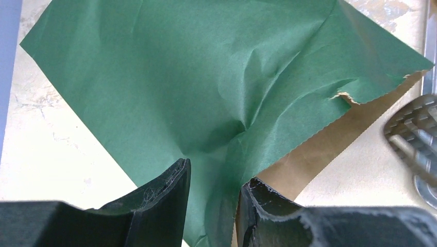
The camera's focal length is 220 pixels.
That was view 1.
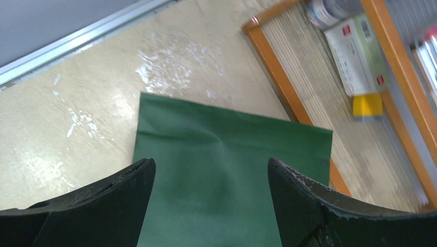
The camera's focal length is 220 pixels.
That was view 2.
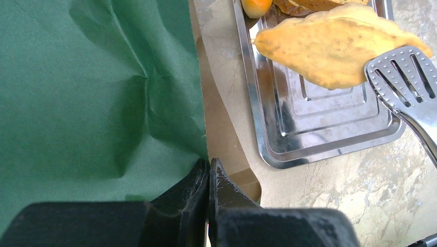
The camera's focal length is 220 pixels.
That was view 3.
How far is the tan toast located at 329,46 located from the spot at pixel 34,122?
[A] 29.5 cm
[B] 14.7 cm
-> [A]
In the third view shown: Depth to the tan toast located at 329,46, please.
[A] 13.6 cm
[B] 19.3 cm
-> [B]
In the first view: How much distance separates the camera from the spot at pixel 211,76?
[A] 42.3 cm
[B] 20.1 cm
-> [B]
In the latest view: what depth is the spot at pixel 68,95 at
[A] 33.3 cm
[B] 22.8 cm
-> [B]
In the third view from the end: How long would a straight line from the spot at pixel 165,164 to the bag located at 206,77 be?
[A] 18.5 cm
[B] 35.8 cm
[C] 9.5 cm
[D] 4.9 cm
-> [C]
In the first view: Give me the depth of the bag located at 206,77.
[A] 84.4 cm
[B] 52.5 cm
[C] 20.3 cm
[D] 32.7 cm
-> [C]
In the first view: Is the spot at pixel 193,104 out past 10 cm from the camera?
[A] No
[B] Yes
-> [B]
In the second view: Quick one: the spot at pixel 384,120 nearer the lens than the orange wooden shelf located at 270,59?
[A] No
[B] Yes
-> [A]
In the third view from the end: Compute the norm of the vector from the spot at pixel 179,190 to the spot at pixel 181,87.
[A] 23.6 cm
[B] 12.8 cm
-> [B]
